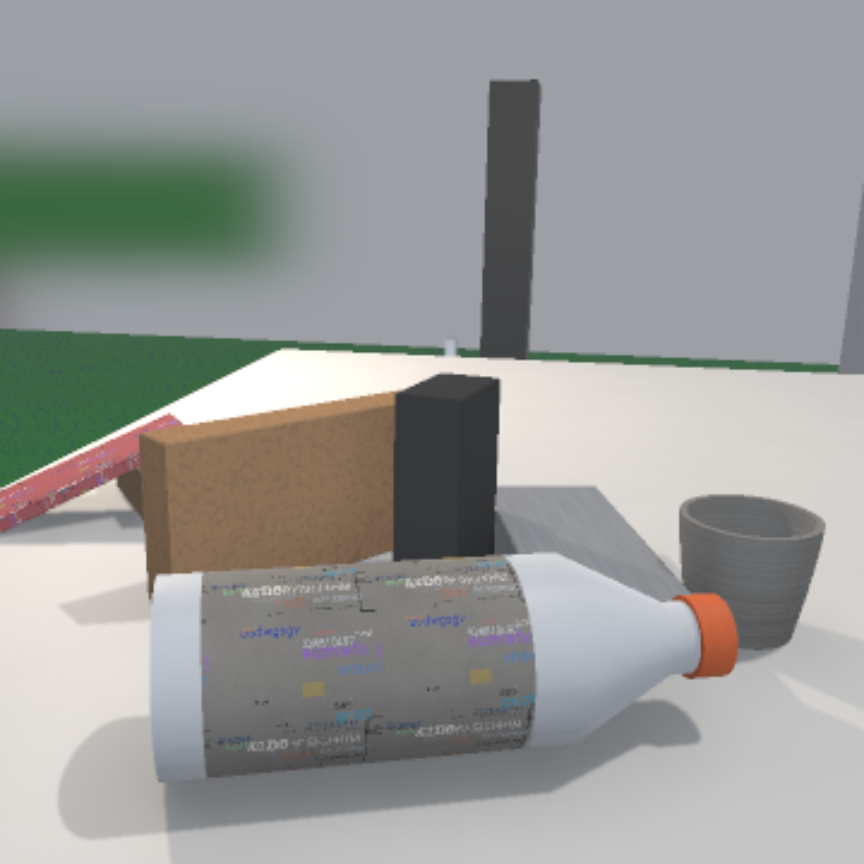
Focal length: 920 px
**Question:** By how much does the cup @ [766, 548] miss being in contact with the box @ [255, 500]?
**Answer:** ~14.2 centimeters.

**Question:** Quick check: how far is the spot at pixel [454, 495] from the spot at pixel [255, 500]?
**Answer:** ~9.6 centimeters.

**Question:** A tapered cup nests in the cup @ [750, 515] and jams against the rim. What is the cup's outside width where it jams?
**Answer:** ~5.4 centimeters.

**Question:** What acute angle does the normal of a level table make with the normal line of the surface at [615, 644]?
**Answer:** ~66 deg.

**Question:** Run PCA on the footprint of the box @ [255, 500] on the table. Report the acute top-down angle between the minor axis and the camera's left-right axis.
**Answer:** ~47 deg.

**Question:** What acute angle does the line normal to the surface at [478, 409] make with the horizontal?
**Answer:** ~1 deg.

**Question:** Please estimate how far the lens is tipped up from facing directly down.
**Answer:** ~76 deg.

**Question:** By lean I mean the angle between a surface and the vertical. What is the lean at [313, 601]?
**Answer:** ~65 deg.

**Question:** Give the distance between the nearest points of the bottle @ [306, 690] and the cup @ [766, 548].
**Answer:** ~4.4 centimeters.

